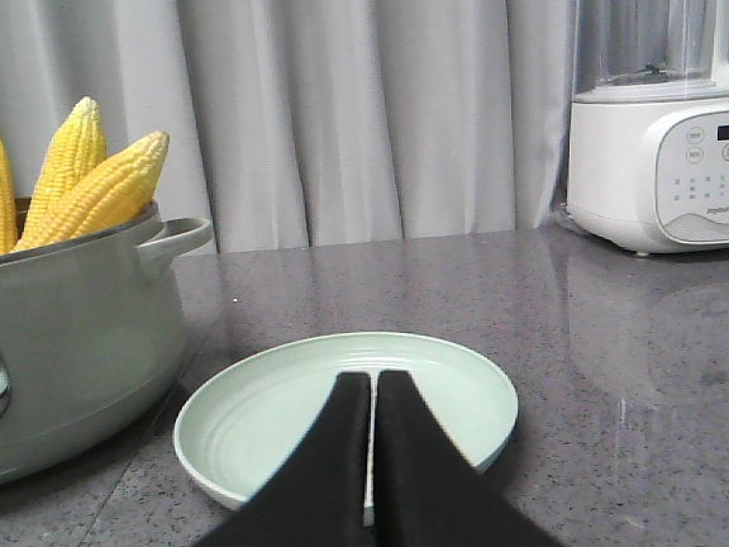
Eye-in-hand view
the surface at x=389, y=348 observed depth (inches): 17.9
the surface at x=290, y=423 depth value (inches): 15.5
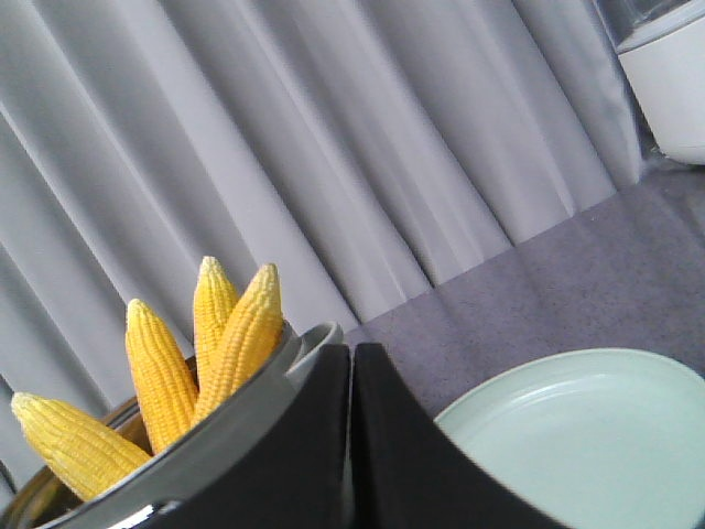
the surface at x=55, y=172 observed depth (inches): 32.4
the surface at x=463, y=439 depth value (inches): 15.1
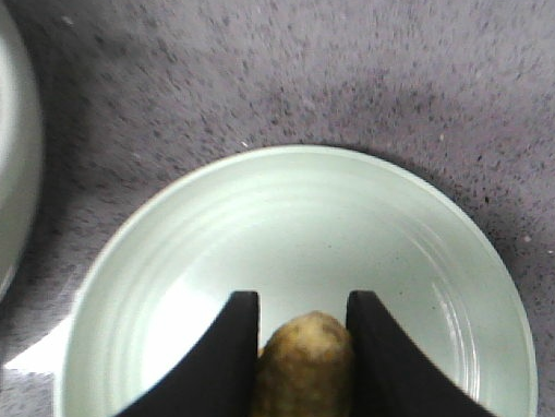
the surface at x=534, y=295 observed depth (inches): 10.0
the surface at x=155, y=374 depth value (inches): 9.5
